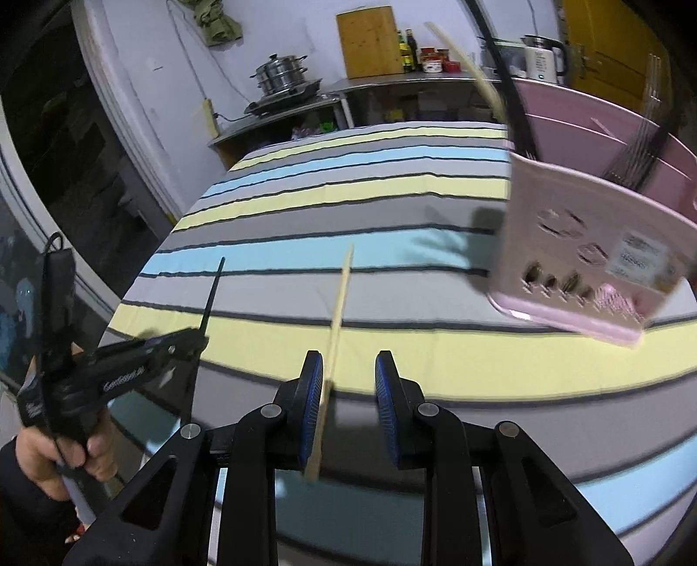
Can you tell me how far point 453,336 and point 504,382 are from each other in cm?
4.6

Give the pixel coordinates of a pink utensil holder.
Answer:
[584, 243]

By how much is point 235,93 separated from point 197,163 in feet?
1.86

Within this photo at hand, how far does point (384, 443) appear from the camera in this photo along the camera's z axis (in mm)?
133

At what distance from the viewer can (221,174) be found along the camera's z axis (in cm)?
126.9

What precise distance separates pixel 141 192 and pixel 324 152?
1.78 m

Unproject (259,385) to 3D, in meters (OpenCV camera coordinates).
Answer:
(-0.063, 0.067, 0.178)

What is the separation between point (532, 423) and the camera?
11.2 cm

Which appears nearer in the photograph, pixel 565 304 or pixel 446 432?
pixel 446 432

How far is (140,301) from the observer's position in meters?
0.30

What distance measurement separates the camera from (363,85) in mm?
863

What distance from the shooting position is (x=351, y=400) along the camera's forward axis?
0.15m

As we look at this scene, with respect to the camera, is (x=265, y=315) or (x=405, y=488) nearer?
(x=405, y=488)

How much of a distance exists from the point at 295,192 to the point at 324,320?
8.83 inches

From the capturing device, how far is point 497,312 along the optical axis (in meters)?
0.16

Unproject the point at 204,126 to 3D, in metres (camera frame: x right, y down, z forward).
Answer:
(-0.739, -0.861, 1.056)

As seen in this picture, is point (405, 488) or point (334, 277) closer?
point (405, 488)

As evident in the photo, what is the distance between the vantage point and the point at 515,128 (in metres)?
0.10
